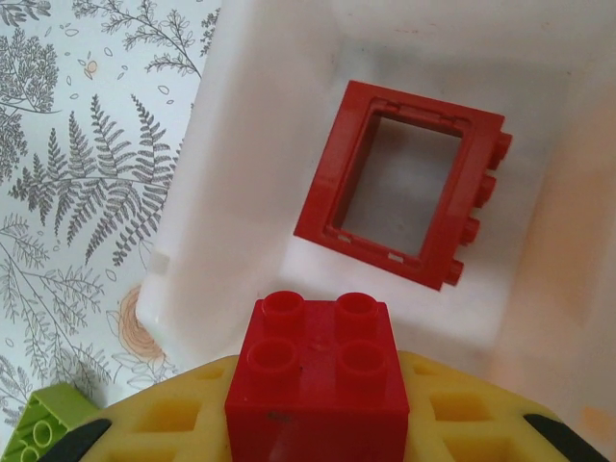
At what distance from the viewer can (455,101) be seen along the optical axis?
16.3cm

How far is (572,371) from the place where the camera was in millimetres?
82

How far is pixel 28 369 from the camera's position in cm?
22.8

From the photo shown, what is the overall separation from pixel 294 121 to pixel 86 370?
0.185 metres

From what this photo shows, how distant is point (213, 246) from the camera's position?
0.398 ft

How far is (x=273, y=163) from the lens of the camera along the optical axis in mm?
147

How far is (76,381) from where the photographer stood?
216 millimetres

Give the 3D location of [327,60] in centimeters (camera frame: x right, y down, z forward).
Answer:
(0.8, -7.7, 16.9)

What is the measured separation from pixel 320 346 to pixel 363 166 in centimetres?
10.9

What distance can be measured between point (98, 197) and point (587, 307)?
236 mm

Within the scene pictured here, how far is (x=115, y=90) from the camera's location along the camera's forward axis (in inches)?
8.78

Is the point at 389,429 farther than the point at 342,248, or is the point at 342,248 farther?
the point at 342,248

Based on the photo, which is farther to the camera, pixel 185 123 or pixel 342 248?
pixel 185 123

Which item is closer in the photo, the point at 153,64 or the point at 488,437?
the point at 488,437

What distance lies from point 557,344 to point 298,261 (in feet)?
0.357

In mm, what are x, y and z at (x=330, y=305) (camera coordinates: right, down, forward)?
(5, 17, 86)

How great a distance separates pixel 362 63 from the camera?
177 millimetres

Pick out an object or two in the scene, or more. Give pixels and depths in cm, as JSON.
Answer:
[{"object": "red two-by-two brick", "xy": [313, 371], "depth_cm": 6.7}, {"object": "table", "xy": [67, 144], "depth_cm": 23.2}, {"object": "white bin", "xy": [241, 192], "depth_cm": 12.9}]
